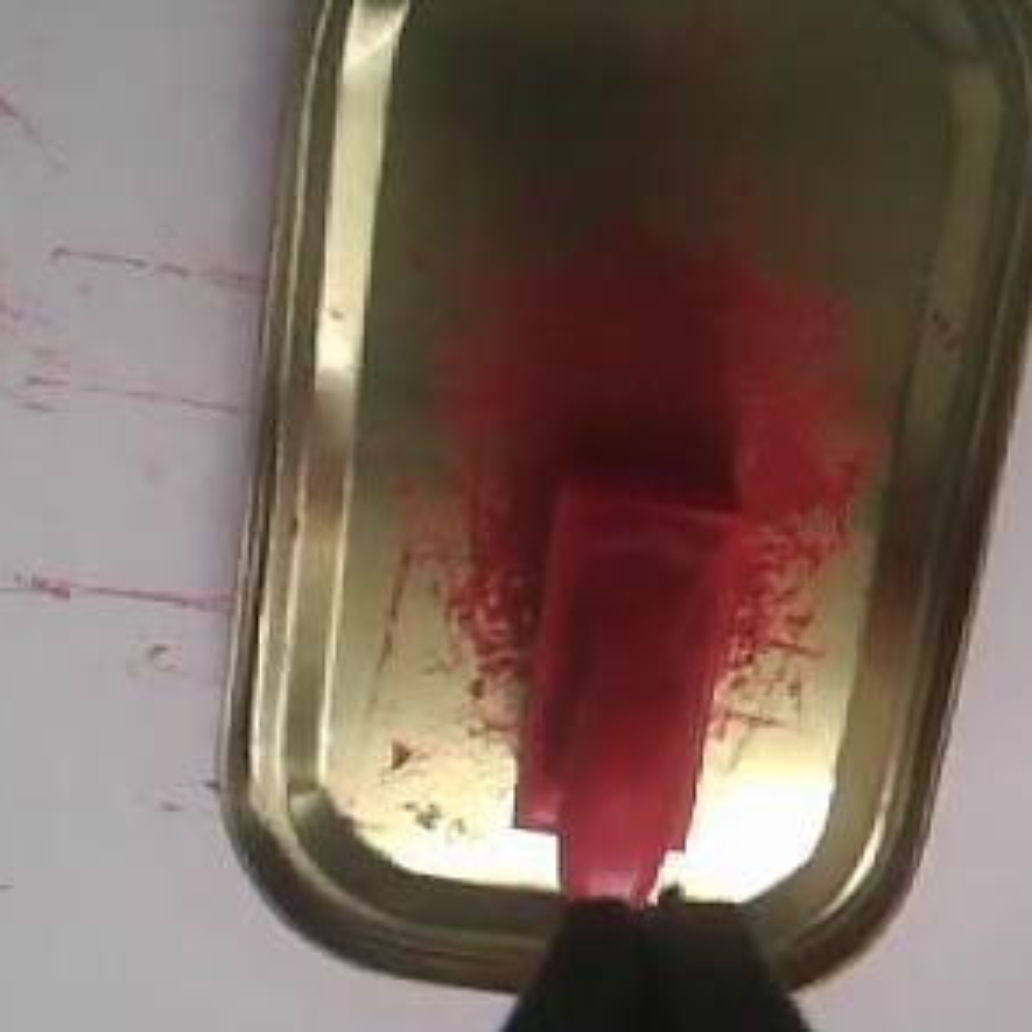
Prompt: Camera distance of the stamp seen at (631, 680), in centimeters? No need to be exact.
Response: 19

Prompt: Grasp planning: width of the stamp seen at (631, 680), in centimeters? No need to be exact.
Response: 2

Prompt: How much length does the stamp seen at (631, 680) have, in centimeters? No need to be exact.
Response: 5

